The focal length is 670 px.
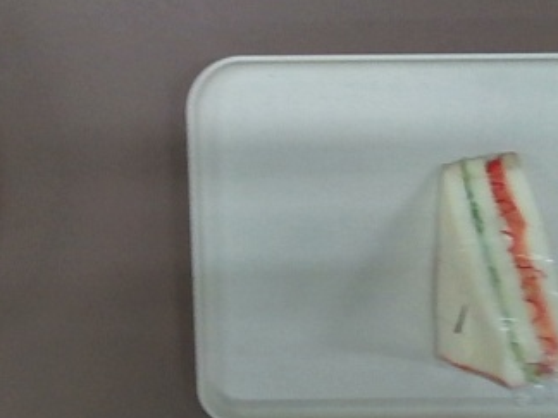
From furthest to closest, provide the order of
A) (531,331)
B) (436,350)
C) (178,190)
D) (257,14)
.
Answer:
1. (436,350)
2. (178,190)
3. (257,14)
4. (531,331)

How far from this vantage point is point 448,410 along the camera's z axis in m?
0.497

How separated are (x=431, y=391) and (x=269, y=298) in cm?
14.1

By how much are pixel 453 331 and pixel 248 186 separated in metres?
0.164

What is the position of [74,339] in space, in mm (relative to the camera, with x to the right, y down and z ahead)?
(-148, 95, 471)

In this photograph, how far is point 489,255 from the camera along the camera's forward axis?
0.409 metres

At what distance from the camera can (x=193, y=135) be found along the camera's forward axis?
430 millimetres

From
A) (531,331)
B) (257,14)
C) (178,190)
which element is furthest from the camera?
(178,190)

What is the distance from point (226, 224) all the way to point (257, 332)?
8.4 cm

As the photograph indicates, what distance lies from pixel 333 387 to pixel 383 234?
0.402ft

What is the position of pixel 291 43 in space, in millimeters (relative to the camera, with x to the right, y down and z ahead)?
(7, -102, 421)

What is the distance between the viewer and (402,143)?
44.1cm

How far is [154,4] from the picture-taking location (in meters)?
0.411

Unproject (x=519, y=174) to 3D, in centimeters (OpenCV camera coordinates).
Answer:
(15.2, -2.1, 43.6)

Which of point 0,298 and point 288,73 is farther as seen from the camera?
point 0,298

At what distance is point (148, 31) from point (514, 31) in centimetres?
22.5

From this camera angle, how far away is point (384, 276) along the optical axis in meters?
0.467

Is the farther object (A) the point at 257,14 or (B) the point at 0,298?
(B) the point at 0,298

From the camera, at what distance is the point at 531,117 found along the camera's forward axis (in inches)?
17.32

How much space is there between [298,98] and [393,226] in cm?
10.7

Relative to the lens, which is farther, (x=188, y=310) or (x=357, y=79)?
(x=188, y=310)

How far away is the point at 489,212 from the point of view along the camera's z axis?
0.424 metres

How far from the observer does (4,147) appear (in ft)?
1.412
